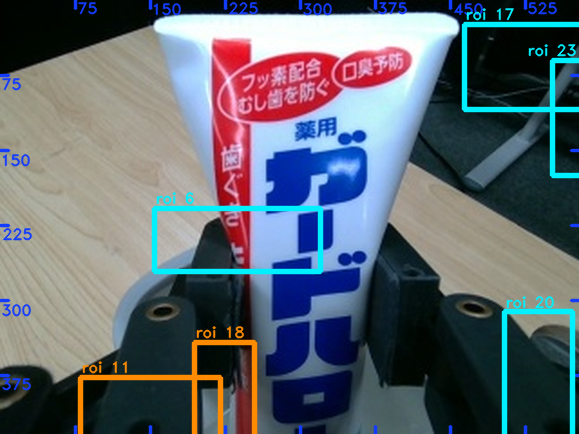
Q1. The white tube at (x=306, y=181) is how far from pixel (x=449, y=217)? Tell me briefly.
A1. 277 millimetres

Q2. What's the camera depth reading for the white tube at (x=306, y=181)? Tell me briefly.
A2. 74 millimetres or so.

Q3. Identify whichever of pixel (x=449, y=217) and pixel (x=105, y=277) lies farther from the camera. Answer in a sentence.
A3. That's pixel (x=449, y=217).

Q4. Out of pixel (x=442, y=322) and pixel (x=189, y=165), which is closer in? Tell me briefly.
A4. Pixel (x=442, y=322), I think.

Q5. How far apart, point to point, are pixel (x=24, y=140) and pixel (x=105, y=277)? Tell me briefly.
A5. 181 millimetres

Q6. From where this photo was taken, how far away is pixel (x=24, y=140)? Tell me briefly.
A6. 341 millimetres, roughly.

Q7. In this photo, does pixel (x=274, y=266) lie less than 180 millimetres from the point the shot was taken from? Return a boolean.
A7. True

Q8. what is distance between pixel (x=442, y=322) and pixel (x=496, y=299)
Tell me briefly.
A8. Roughly 240 millimetres in a straight line.

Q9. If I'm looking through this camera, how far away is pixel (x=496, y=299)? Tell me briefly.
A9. Somewhere near 276 millimetres.

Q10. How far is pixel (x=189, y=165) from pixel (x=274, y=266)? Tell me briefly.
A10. Best guess: 277 millimetres.

